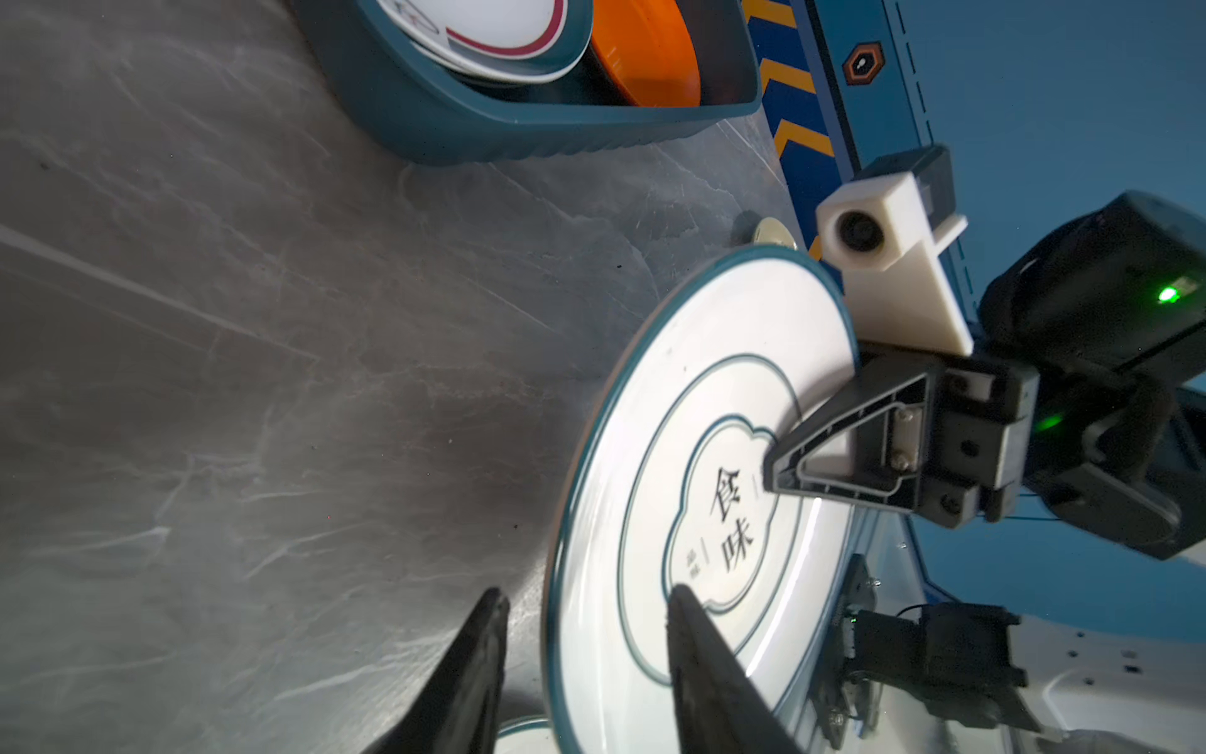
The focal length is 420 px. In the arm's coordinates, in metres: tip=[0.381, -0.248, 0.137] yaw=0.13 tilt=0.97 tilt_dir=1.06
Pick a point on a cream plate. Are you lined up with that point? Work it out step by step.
Cream plate: at (743, 349)
Going straight down, the gripper lands at: (558, 605)
Gap right in the image ≈ 0.066 m
Gap up in the image ≈ 0.068 m
Image right, in the arm's axes = (cos(yaw), sin(yaw)) = (cos(0.13), sin(0.13)) = (0.992, 0.130)
Image up, in the arm's axes = (-sin(yaw), cos(yaw)) = (-0.130, 0.992)
Move = gap right × image right + gap up × image up = 0.066 × (0.992, 0.130) + 0.068 × (-0.130, 0.992) = (0.057, 0.076) m
Goal = tip + move = (0.381, -0.248) + (0.057, 0.076) = (0.438, -0.172) m
Distance to move = √(0.057² + 0.076²) = 0.095 m
Lined up (within 0.02 m)? 0.095 ≥ 0.02, so no
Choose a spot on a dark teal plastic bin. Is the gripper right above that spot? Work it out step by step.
Dark teal plastic bin: at (433, 119)
Going straight down, the gripper lands at: (558, 605)
Gap right in the image ≈ -0.021 m
Gap up in the image ≈ 0.158 m
Image right, in the arm's axes = (cos(yaw), sin(yaw)) = (cos(0.13), sin(0.13)) = (0.992, 0.130)
Image up, in the arm's axes = (-sin(yaw), cos(yaw)) = (-0.130, 0.992)
Move = gap right × image right + gap up × image up = -0.021 × (0.992, 0.130) + 0.158 × (-0.130, 0.992) = (-0.041, 0.154) m
Goal = tip + move = (0.381, -0.248) + (-0.041, 0.154) = (0.340, -0.094) m
Distance to move = √((-0.041)² + 0.154²) = 0.159 m
Lined up (within 0.02 m)? 0.159 ≥ 0.02, so no
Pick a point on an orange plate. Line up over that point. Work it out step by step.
Orange plate: at (642, 45)
Going straight down, the gripper lands at: (558, 605)
Gap right in the image ≈ 0.151 m
Gap up in the image ≈ 0.357 m
Image right, in the arm's axes = (cos(yaw), sin(yaw)) = (cos(0.13), sin(0.13)) = (0.992, 0.130)
Image up, in the arm's axes = (-sin(yaw), cos(yaw)) = (-0.130, 0.992)
Move = gap right × image right + gap up × image up = 0.151 × (0.992, 0.130) + 0.357 × (-0.130, 0.992) = (0.103, 0.374) m
Goal = tip + move = (0.381, -0.248) + (0.103, 0.374) = (0.484, 0.126) m
Distance to move = √(0.103² + 0.374²) = 0.388 m
Lined up before moving (within 0.02 m)? 0.388 ≥ 0.02, so no
